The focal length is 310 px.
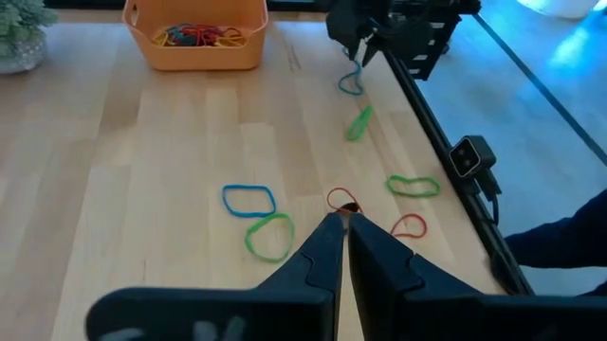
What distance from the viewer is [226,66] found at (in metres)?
0.490

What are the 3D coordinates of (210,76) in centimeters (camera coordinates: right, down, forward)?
(-15.5, -15.7, 49.2)

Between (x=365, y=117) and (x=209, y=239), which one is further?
(x=365, y=117)

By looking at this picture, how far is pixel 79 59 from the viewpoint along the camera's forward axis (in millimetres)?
479

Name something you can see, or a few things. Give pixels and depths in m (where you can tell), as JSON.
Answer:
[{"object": "folded green band", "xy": [358, 123]}, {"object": "shallow rectangular orange bin", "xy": [193, 47], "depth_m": 0.453}, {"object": "dark knot", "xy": [354, 206]}]

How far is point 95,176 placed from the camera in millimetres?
370

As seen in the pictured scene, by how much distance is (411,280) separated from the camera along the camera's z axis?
0.061 meters

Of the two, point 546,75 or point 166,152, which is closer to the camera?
point 166,152

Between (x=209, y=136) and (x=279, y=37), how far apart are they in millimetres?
269

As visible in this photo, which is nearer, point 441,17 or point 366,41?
point 366,41

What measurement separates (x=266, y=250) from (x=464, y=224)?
0.256m

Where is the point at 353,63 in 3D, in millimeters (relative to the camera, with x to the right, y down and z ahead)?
(85, -200, 556)

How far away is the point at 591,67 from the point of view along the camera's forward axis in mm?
2227

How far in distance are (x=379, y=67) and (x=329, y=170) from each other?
260 millimetres

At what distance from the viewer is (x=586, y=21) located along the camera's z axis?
104.07 inches

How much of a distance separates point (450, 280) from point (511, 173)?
1.799 meters

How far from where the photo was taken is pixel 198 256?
0.332 metres

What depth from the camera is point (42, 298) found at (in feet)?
0.956
